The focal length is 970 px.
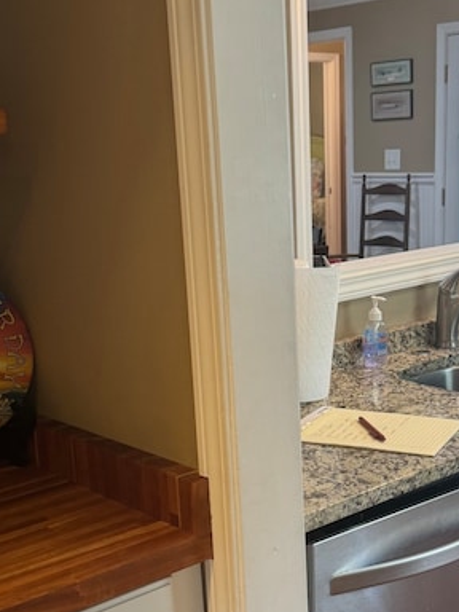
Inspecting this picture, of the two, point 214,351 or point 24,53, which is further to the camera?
point 24,53

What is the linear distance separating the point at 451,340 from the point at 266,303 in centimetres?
129

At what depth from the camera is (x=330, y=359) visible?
2.03m

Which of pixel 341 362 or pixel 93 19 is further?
pixel 341 362

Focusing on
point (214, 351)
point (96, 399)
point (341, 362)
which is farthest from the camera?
point (341, 362)

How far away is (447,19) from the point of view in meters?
5.83

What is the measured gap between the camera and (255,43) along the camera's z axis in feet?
3.85

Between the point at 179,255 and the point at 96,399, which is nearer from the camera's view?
the point at 179,255

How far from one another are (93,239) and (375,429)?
2.19 feet

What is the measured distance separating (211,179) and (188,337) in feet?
0.68

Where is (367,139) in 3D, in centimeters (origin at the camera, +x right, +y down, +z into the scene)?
(92, -109, 645)

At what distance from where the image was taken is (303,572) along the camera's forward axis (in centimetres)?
132

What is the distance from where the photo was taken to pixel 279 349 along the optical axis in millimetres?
1244

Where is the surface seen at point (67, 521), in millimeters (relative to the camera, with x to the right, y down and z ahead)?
(-223, 299, 1330)

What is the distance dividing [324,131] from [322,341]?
5.45 meters

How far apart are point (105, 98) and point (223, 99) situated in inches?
8.8

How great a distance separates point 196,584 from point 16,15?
2.81 feet

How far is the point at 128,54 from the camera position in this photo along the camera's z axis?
4.12 feet

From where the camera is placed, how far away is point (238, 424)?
1.22 metres

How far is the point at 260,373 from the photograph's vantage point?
4.02 feet

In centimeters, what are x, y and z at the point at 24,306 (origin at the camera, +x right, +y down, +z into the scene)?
(-33, 0, 159)

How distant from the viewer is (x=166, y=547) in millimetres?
1222

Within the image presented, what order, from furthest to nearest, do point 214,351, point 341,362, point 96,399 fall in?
point 341,362, point 96,399, point 214,351
